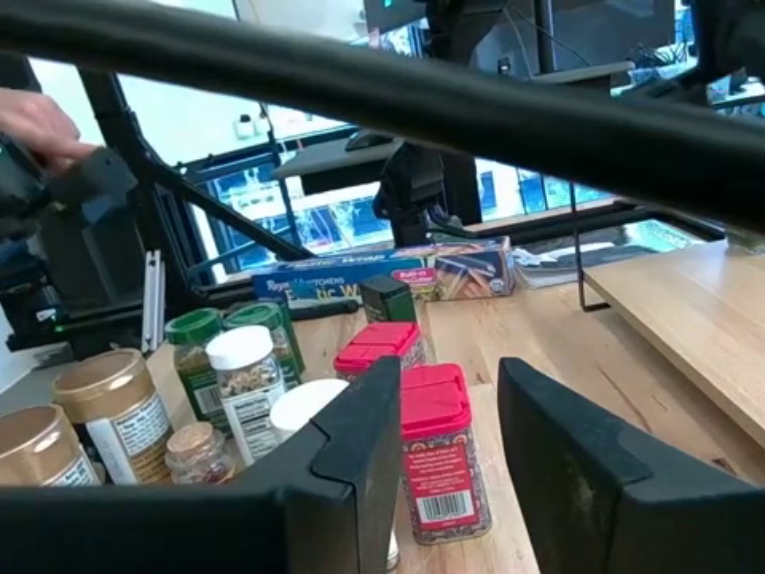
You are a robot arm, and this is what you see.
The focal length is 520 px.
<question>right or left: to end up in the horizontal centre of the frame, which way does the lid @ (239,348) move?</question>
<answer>right</answer>
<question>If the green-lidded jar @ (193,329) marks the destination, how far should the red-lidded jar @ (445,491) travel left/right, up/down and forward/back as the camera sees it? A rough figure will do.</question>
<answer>19 cm left; 8 cm up; 13 cm forward</answer>
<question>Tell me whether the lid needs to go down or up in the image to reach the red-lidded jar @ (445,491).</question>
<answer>down</answer>
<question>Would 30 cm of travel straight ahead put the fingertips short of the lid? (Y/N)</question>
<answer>N</answer>
